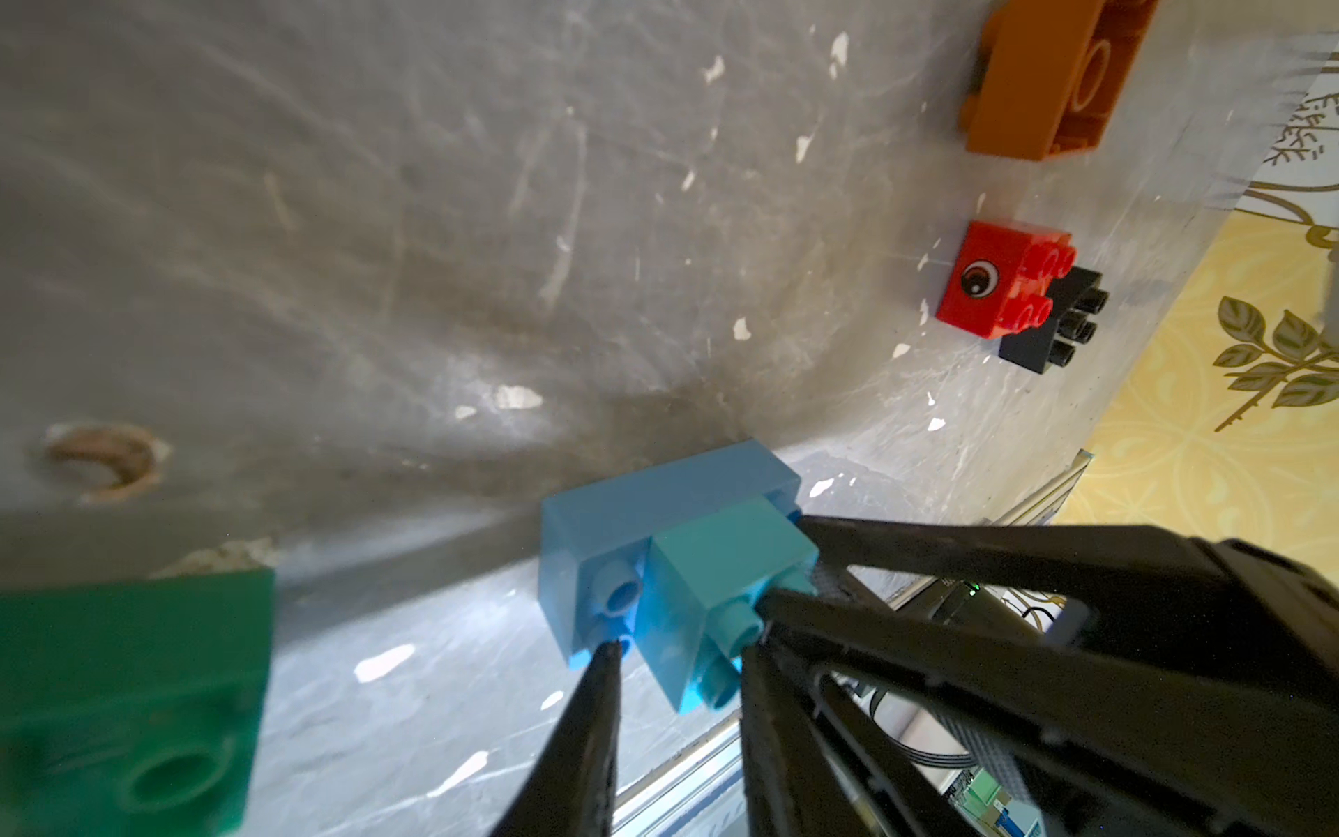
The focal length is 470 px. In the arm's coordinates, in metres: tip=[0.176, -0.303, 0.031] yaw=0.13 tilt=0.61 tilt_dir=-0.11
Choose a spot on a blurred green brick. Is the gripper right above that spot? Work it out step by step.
Blurred green brick: pixel (130, 696)
Going straight down, the gripper lands at: (662, 654)
Gap right in the picture ≈ -0.066 m
Gap up in the picture ≈ 0.037 m (as if seen from straight overhead; perspective puts the point's pixel below the landing spot)
Picture right, in the arm's axes = (cos(yaw), sin(yaw)) = (cos(0.13), sin(0.13)) = (0.992, 0.130)
Picture up, in the arm's axes = (-sin(yaw), cos(yaw)) = (-0.130, 0.992)
Move = gap right × picture right + gap up × picture up = -0.066 × (0.992, 0.130) + 0.037 × (-0.130, 0.992) = (-0.070, 0.028) m
Target = tip + move = (0.176, -0.303) + (-0.070, 0.028) = (0.106, -0.275) m
Length of the move = √((-0.070)² + 0.028²) = 0.075 m
Lined up (within 0.02 m)? 0.075 ≥ 0.02, so no
